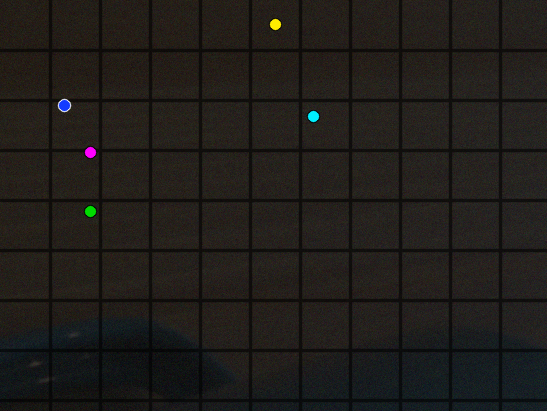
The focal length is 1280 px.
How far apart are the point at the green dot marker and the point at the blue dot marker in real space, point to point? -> Approximately 0.020 m.
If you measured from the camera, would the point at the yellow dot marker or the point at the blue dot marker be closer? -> The point at the blue dot marker is closest.
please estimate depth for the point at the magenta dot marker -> Looks like 0.225 m.
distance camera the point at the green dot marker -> 0.221 m.
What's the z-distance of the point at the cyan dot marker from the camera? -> Around 0.256 m.
